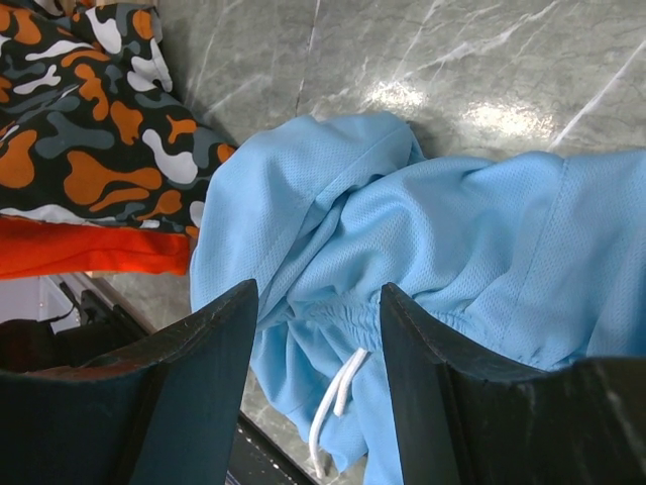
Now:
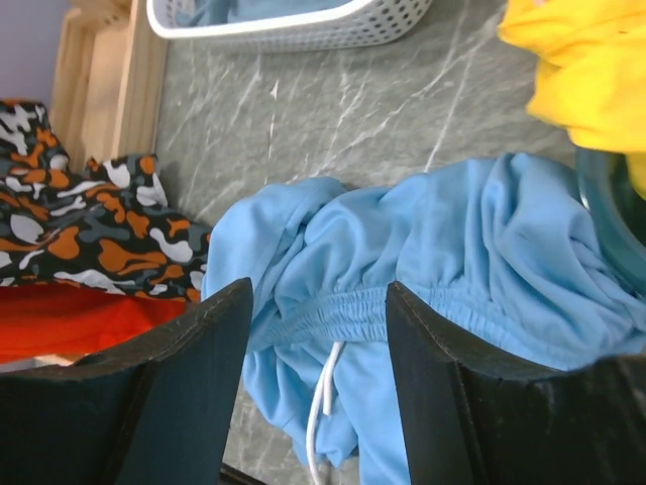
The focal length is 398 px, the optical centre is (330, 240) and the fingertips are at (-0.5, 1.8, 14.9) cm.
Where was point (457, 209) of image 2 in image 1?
[600, 246]
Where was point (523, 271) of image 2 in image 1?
out of view
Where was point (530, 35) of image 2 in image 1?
out of view
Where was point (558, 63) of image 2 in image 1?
out of view
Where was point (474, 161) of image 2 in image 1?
out of view
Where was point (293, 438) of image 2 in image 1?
[296, 425]
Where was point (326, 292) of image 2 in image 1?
[360, 297]
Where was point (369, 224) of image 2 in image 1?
[442, 223]
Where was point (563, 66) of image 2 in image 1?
out of view
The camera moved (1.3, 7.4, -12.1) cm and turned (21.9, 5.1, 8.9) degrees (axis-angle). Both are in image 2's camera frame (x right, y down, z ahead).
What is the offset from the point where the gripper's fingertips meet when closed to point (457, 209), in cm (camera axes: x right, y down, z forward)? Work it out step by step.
Same point in image 1: (600, 246)
Lens distortion: small
Corrected for the turn = (600, 246) rotated by (-21.9, -5.1, -8.9) degrees = (575, 360)
Shift in y = 360 - 209 = 151 px
Pixels from centre = 360 - 240 = 120 px
Depth = (focal length * move down - pixels from centre * move ahead) / shift = (398 * 7.4 - 120 * (-12.1)) / 151 = (2945.2 - (-1452)) / 151 = 4397.2 / 151 = 29.1 cm
Right of the camera = (x - centre x) * depth / focal length = (457 - 330) * 29.1 / 398 = 9.3 cm
Down from the camera = (y - centre y) * depth / focal length = (209 - 240) * 29.1 / 398 = -2.3 cm
Offset = (right, down, depth) - fingertips = (9.3, -2.3, 29.1) - (-0.5, 1.8, 14.9) = (9.8, -4.1, 14.2) cm
Between the fingers? no
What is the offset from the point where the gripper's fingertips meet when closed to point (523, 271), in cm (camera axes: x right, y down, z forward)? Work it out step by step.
Same point in image 1: out of view, so can't triangulate
Depth ≈ 20.3 cm
Right of the camera = (x - centre x) * depth / focal length = (523 - 330) * 20.3 / 398 = 9.8 cm
Down from the camera = (y - centre y) * depth / focal length = (271 - 240) * 20.3 / 398 = 1.6 cm
Offset = (right, down, depth) - fingertips = (9.8, 1.6, 20.3) - (-0.5, 1.8, 14.9) = (10.3, -0.2, 5.4) cm
Between the fingers? no
